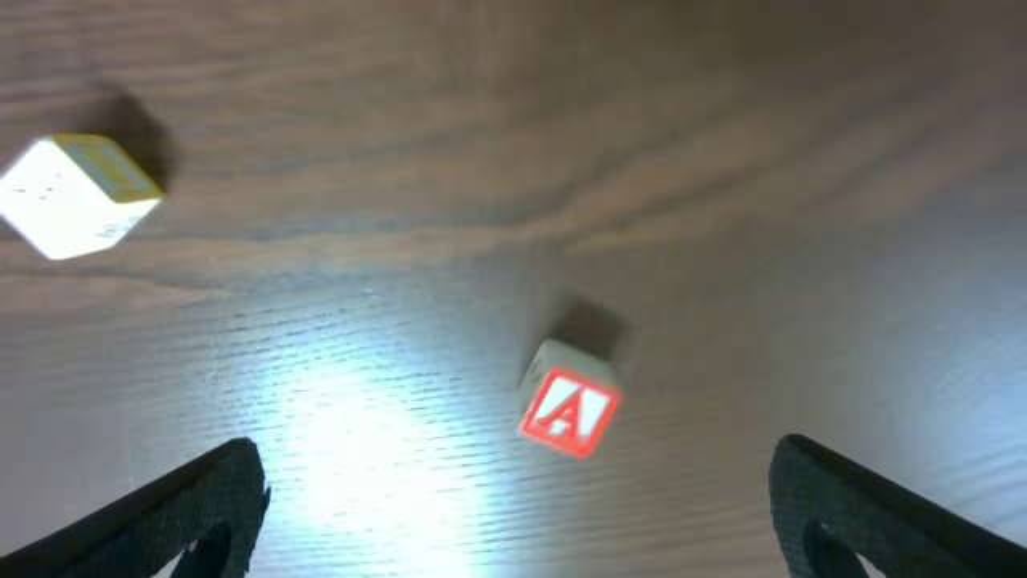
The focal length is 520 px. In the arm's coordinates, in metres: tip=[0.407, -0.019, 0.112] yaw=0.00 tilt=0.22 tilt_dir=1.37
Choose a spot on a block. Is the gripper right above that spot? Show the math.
Block: pixel (81, 193)
Going straight down, the gripper lands at: (497, 308)
Error right in the image ≈ -0.137 m
Error up in the image ≈ 0.048 m
Image right, in the arm's axes = (cos(yaw), sin(yaw)) = (cos(0.00), sin(0.00)) = (1.000, 0.000)
Image up, in the arm's axes = (-sin(yaw), cos(yaw)) = (0.000, 1.000)
Move = error right * image right + error up * image up = -0.137 * (1.000, 0.000) + 0.048 * (0.000, 1.000) = (-0.137, 0.048) m
Goal = tip + move = (0.407, -0.019) + (-0.137, 0.048) = (0.270, 0.029) m
Length of the move = sqrt((-0.137)^2 + 0.048^2) = 0.145 m
Lined up (within 0.02 m)? 0.145 >= 0.02, so no
